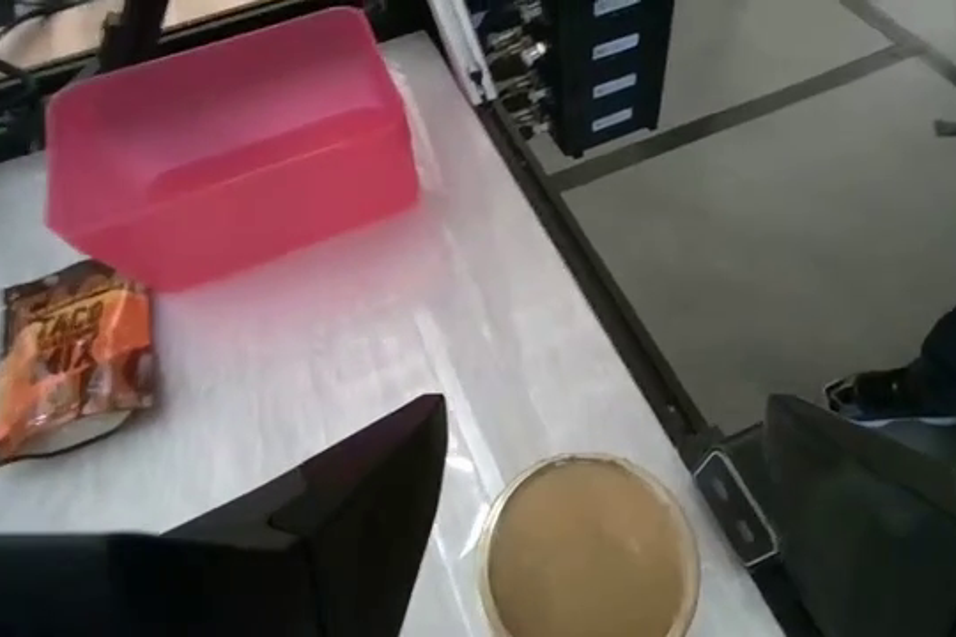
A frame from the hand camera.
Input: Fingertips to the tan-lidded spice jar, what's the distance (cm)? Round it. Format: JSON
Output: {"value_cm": 6}
